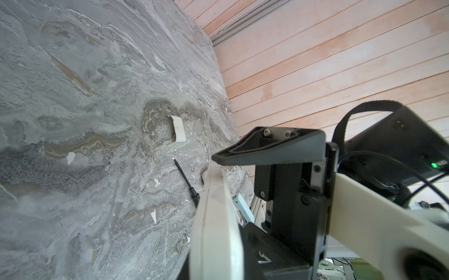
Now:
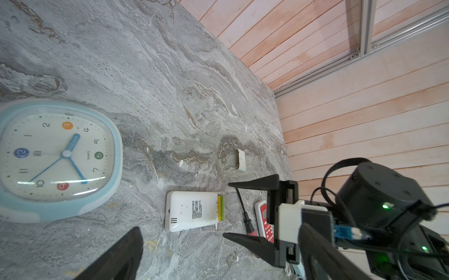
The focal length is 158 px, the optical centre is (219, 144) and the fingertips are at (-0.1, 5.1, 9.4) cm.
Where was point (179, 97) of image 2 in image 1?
[37, 40]
